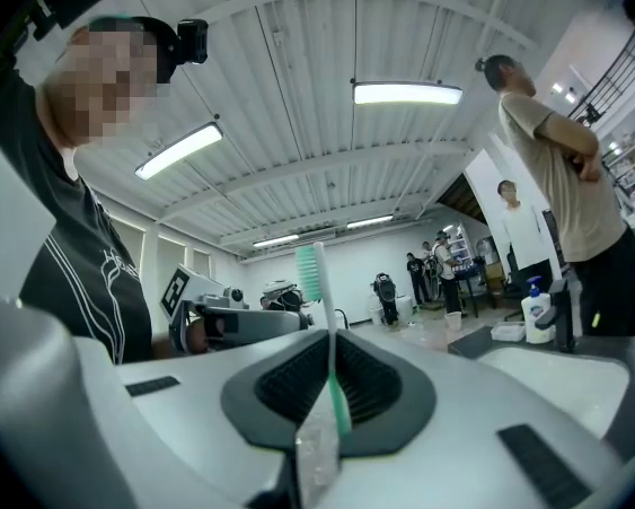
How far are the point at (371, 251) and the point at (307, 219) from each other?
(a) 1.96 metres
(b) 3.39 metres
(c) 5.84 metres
(a) 1.96 metres

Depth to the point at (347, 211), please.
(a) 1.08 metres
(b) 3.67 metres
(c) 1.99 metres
(b) 3.67 metres

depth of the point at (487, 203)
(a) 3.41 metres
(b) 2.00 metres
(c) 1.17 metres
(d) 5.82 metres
(b) 2.00 metres

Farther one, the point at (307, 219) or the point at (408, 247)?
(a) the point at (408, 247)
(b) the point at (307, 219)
(a) the point at (408, 247)

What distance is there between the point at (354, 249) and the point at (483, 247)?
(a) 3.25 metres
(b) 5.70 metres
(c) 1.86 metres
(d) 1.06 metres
(a) 3.25 metres

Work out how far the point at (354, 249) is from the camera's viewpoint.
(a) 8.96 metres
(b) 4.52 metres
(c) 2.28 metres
(b) 4.52 metres

